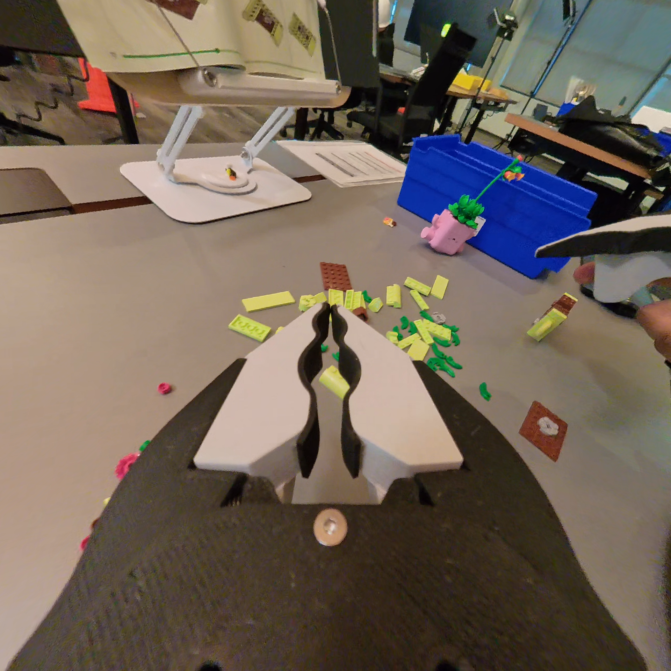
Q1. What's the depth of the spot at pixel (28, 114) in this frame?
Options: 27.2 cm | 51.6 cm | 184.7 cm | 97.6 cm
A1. 184.7 cm

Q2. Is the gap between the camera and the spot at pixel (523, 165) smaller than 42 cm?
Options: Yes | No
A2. No

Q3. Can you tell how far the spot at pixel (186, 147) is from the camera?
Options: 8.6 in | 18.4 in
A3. 18.4 in

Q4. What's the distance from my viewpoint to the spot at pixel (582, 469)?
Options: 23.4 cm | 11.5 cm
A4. 23.4 cm

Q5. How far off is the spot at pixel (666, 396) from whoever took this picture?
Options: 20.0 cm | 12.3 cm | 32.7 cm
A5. 32.7 cm

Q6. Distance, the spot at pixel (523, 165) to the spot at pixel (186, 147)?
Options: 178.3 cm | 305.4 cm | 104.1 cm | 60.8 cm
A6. 60.8 cm

